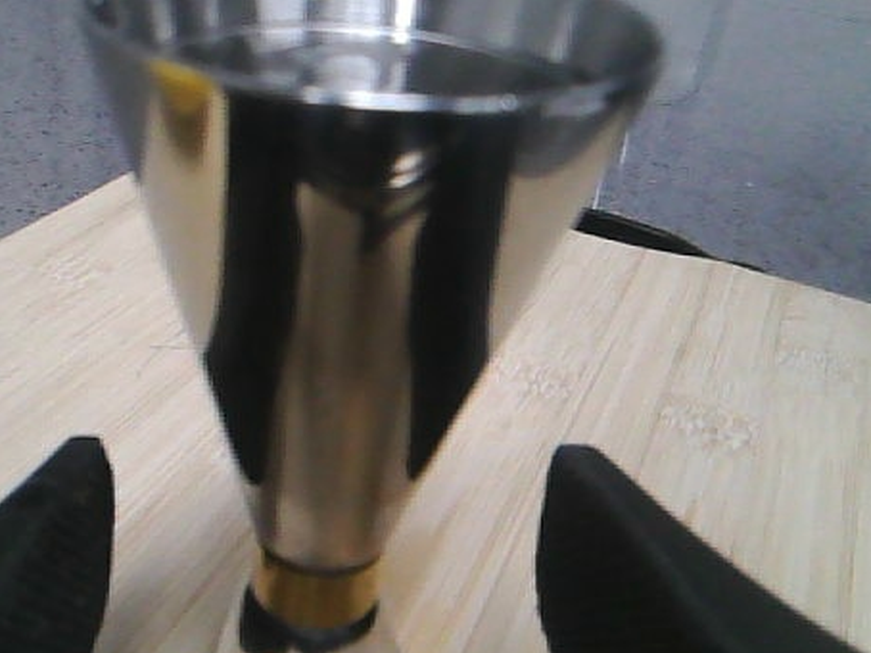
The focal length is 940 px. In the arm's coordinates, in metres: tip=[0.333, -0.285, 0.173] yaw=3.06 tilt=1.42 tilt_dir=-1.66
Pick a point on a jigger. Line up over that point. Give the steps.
Jigger: at (363, 239)
Spot straight below the gripper: (331, 504)
Error right in the image ≈ -0.001 m
Error up in the image ≈ -0.025 m (measured in the arm's xy plane; from this camera angle, the point appears above the landing spot)
Image right, in the arm's axes = (cos(yaw), sin(yaw)) = (cos(3.06), sin(3.06)) = (-0.997, 0.082)
Image up, in the arm's axes = (-sin(yaw), cos(yaw)) = (-0.082, -0.997)
Move = error right × image right + error up × image up = -0.001 × (-0.997, 0.082) + (-0.025) × (-0.082, -0.997) = (0.003, 0.025) m
Goal = tip + move = (0.333, -0.285) + (0.003, 0.025) = (0.336, -0.260) m
Distance to move = √(0.003² + 0.025²) = 0.025 m
Lined up already (within 0.02 m)? 0.025 ≥ 0.02, so no
